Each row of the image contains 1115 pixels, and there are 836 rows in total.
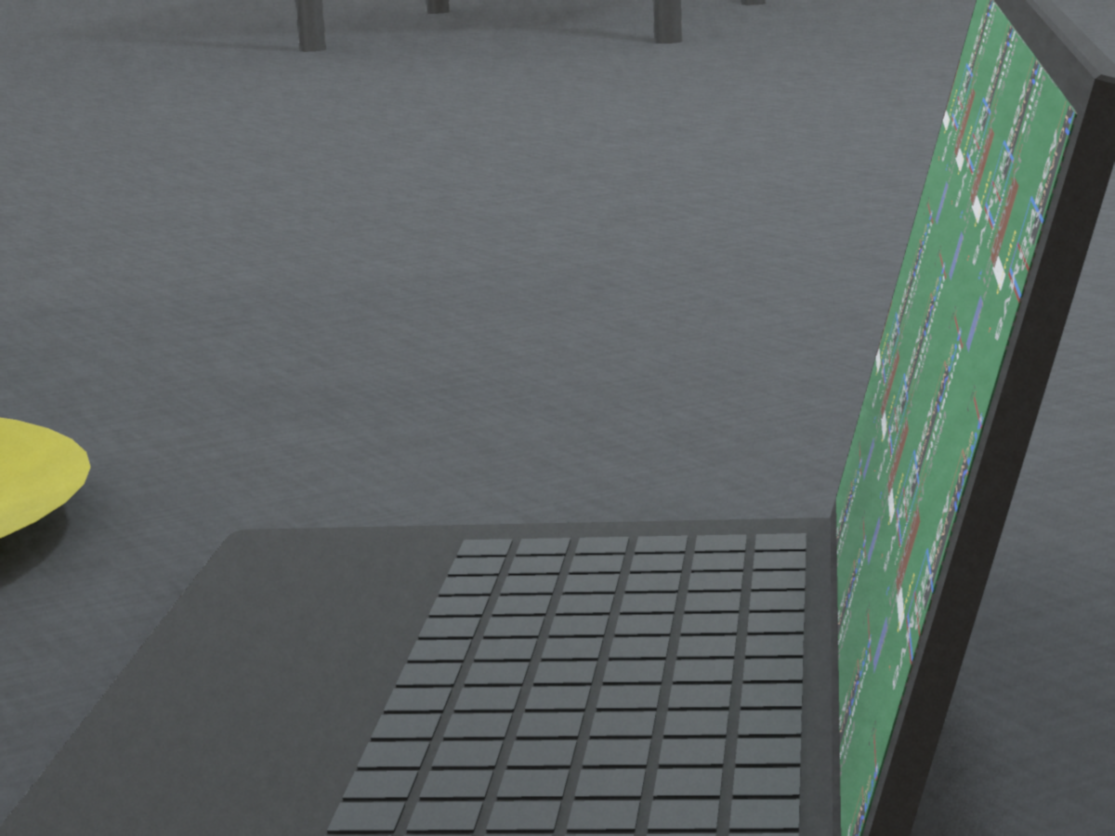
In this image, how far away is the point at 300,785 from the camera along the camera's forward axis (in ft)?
1.97

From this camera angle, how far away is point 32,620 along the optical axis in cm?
77.3

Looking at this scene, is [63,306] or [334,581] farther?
[63,306]

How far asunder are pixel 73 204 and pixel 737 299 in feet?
1.90

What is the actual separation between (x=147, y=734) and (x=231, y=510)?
247 millimetres

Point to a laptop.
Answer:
[649,617]

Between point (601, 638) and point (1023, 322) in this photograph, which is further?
point (601, 638)

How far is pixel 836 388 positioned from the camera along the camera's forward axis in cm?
100.6

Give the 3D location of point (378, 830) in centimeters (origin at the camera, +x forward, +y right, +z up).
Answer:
(57.0, -4.2, -9.7)

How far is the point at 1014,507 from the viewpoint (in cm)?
83.2

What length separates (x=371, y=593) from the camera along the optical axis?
2.437 ft

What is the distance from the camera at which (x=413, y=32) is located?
2619mm

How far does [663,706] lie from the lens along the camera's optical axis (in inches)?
25.14

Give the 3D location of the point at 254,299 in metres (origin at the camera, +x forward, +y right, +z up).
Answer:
(1.254, -0.158, 0.062)

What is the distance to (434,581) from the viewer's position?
0.75m

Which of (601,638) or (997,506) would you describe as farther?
(601,638)

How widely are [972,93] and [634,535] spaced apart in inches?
7.57

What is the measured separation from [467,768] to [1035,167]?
0.21 metres
